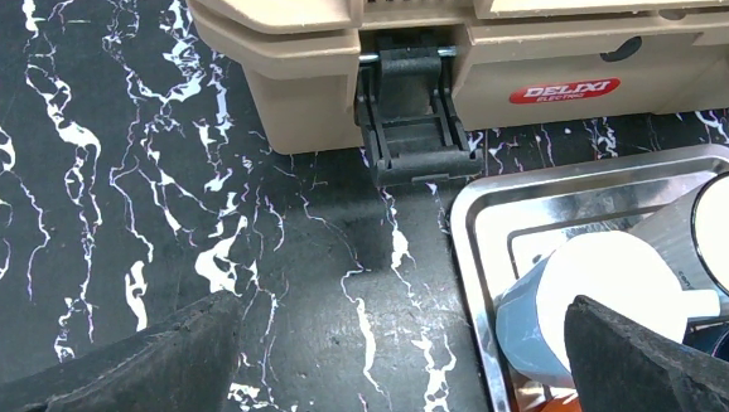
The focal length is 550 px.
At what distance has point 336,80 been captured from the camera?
0.942 ft

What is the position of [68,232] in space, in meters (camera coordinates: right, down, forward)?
(-0.196, 0.018, 0.379)

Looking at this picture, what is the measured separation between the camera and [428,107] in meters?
0.276

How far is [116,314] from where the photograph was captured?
0.363 meters

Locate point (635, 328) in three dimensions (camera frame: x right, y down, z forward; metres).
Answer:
(0.059, 0.026, 0.112)

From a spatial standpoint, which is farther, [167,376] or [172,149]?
[172,149]

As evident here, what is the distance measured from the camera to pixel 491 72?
12.47 inches

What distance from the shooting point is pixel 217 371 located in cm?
13.0

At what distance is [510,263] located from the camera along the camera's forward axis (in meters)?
0.386

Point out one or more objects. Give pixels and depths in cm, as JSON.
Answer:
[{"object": "red label", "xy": [565, 91], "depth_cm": 36.0}]

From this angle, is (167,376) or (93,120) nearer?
(167,376)

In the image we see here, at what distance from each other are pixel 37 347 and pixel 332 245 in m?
0.196

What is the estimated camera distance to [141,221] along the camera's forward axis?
1.261ft

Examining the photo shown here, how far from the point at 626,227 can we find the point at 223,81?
1.064 feet

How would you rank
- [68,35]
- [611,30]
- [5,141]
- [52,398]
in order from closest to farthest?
[52,398] → [611,30] → [5,141] → [68,35]

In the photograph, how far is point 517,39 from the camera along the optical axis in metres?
0.245

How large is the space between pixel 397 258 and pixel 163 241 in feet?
0.526

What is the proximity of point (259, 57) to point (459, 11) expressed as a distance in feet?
0.287
